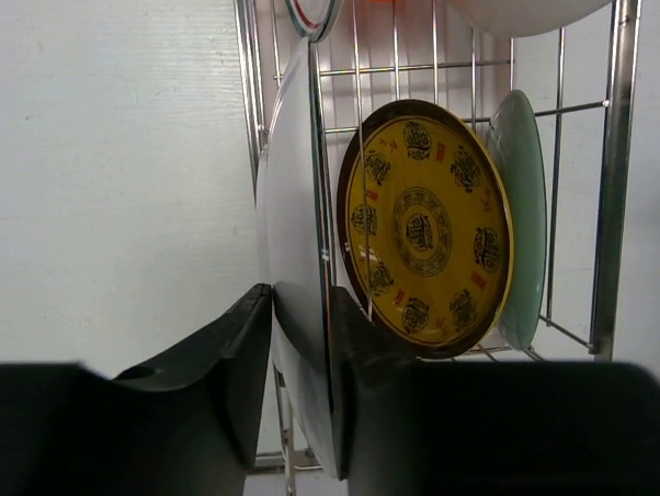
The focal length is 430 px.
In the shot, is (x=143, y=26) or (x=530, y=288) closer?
(x=530, y=288)

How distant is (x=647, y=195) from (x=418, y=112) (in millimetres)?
258

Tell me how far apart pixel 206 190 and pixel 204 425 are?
28.5 cm

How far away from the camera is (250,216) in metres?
0.337

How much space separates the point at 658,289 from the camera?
38.8cm

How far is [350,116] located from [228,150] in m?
0.095

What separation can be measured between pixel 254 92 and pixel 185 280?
156mm

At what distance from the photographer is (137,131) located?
0.315m

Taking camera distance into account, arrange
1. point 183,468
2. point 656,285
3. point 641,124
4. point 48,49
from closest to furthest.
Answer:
point 183,468
point 48,49
point 641,124
point 656,285

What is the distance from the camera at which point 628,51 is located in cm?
19.7

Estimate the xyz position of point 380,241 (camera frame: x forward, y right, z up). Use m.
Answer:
(0.300, 0.035, 0.004)

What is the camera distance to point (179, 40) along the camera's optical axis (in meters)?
0.305

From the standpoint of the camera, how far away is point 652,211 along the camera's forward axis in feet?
1.219

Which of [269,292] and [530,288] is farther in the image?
[530,288]

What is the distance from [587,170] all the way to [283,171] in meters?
0.317

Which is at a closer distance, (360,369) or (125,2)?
(360,369)

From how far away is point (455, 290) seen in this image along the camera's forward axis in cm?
24.6

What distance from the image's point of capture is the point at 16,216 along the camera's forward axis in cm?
31.6

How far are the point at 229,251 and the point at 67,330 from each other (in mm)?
149

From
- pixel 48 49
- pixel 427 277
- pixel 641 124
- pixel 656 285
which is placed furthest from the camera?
pixel 656 285

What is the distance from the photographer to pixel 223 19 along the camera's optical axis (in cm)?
30.5

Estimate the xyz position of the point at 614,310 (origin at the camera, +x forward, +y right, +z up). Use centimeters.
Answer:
(22.2, 14.5, -3.1)

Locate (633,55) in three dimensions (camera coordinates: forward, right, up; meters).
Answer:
(0.196, 0.137, 0.087)
